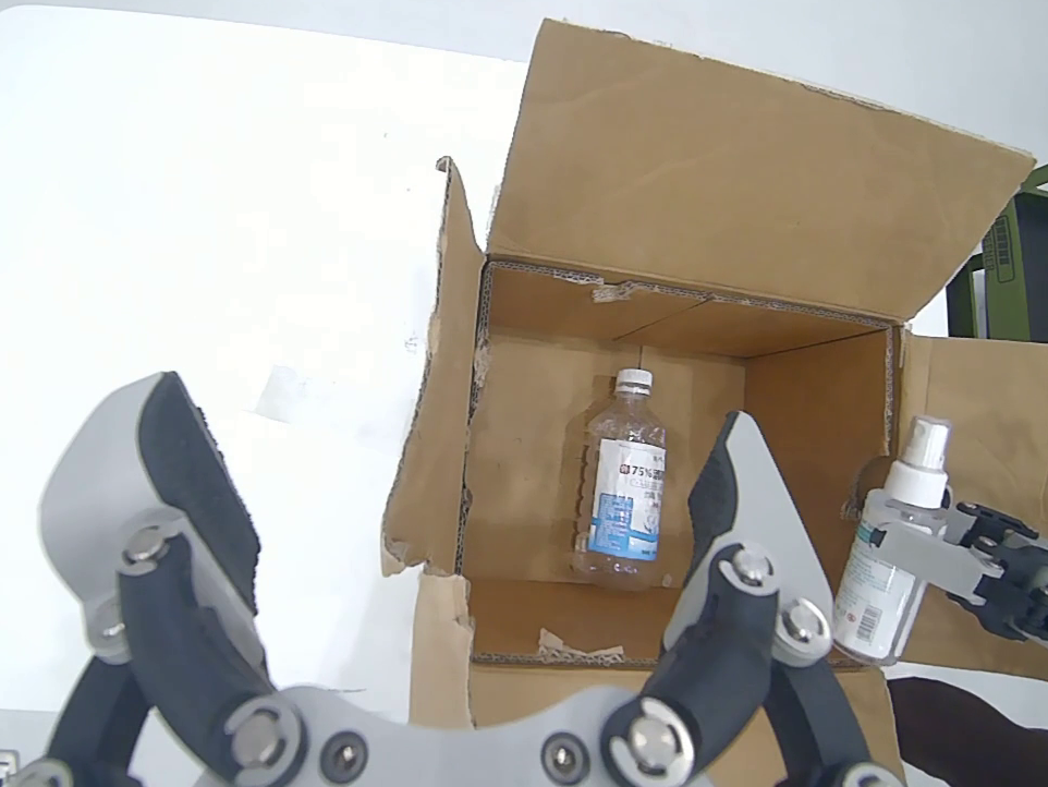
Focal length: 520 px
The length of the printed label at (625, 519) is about 9.0 cm.
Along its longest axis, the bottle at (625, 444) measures 18.1 cm.
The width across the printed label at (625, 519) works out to 5.3 cm.
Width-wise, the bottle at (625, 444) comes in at 6.5 cm.
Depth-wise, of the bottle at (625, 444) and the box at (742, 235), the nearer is the box.
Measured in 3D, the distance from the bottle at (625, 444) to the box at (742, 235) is 18.2 cm.
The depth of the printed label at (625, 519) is 40.9 cm.
